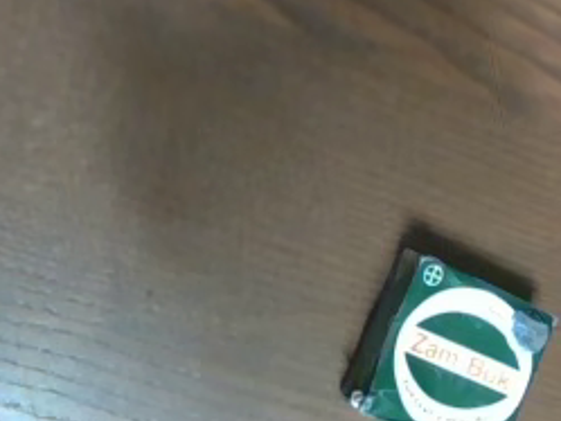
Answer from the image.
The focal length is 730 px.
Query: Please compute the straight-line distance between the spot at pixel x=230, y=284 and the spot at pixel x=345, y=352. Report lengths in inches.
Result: 2.0 in.
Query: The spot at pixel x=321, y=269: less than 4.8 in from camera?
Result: No.
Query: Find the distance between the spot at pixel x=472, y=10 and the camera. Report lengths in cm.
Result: 29.6 cm.
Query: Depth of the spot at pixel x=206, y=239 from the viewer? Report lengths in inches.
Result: 10.7 in.
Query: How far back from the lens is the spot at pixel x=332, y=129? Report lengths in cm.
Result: 28.3 cm.
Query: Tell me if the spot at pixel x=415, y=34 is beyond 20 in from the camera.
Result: No.
